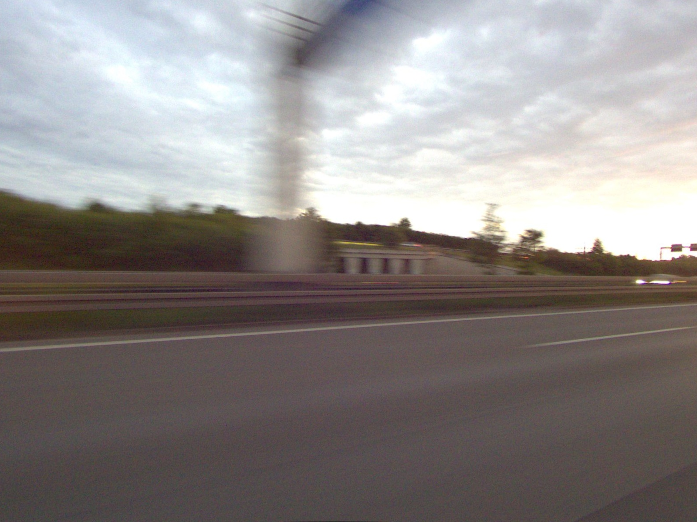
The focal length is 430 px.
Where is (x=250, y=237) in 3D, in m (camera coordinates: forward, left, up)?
(41.69, 9.64, 2.25)

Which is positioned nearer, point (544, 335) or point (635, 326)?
point (544, 335)

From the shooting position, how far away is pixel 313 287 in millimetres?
12402

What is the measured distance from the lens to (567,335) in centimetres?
980

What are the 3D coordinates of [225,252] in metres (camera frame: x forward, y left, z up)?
(38.90, 11.25, 0.71)

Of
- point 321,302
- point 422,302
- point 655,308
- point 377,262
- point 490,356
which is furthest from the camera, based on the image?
point 377,262

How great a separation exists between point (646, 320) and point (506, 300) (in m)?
5.12

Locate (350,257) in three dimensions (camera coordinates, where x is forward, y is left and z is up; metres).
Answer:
(61.74, -0.21, 0.52)

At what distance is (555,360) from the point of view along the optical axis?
715 centimetres

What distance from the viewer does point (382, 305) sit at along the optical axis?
1282 centimetres

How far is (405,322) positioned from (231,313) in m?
4.53

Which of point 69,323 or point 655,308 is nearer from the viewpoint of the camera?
point 69,323

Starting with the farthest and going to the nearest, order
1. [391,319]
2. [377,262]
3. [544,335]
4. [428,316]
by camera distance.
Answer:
[377,262] > [428,316] > [391,319] > [544,335]

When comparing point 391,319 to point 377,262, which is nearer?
point 391,319

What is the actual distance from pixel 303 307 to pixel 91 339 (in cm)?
526

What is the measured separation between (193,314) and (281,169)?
4.71 m

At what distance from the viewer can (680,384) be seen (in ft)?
19.2

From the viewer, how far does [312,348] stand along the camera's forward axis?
7.62 metres

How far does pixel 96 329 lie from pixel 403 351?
602cm

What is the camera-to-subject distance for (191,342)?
7.81 metres

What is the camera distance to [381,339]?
28.3 ft

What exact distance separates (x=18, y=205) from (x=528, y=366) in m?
41.1

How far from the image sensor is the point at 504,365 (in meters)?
6.73
